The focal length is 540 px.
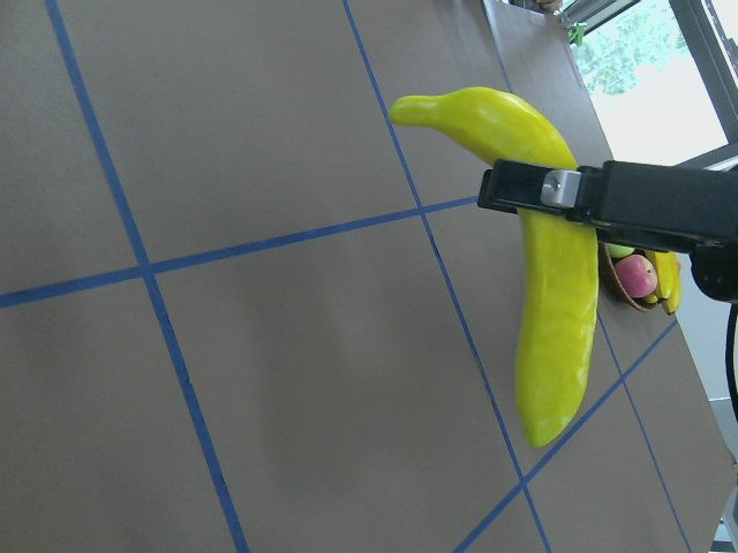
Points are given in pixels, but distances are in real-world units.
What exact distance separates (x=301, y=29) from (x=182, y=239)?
13.53 inches

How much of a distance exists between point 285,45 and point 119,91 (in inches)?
9.14

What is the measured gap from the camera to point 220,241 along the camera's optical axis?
0.515 meters

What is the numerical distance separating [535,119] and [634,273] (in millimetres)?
832

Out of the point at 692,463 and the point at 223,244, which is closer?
the point at 223,244

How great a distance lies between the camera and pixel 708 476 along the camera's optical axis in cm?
116.5

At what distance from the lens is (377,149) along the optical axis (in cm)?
71.1

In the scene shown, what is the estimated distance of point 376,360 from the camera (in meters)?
0.608

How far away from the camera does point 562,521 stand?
761 mm

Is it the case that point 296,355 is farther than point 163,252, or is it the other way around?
point 296,355

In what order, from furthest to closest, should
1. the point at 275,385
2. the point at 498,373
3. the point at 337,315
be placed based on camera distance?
the point at 498,373, the point at 337,315, the point at 275,385

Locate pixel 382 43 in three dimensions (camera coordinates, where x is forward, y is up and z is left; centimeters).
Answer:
(78.2, 34.5, -1.9)

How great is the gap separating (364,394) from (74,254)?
315 mm

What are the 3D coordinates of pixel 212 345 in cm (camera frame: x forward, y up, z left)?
(48.1, -6.0, 14.0)

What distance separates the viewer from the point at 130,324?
438 mm

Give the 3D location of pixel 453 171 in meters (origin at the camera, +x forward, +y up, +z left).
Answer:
(0.819, 0.165, -0.129)

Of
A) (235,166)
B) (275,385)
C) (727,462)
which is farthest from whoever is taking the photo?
(727,462)

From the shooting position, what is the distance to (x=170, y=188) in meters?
0.495

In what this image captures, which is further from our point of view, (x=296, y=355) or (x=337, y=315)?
(x=337, y=315)

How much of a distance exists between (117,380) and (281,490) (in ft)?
0.581

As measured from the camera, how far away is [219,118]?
552 millimetres

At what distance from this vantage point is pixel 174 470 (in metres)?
0.430

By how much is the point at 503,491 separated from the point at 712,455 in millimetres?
804
